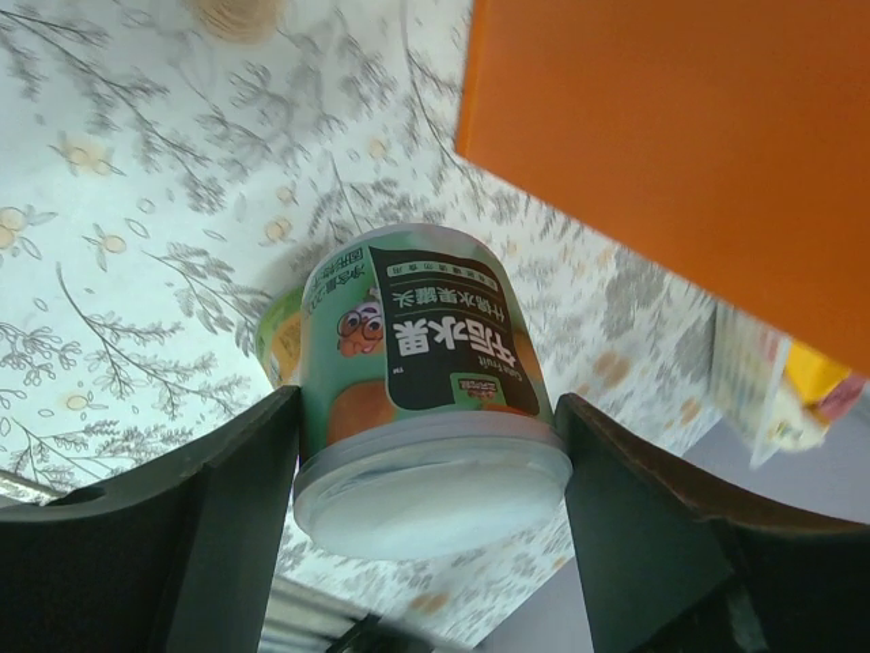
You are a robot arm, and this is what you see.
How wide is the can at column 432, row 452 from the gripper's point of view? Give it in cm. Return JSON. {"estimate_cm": 6.1}
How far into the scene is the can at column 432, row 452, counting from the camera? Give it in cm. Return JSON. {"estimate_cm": 10.9}
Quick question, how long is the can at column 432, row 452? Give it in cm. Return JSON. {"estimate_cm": 9.2}
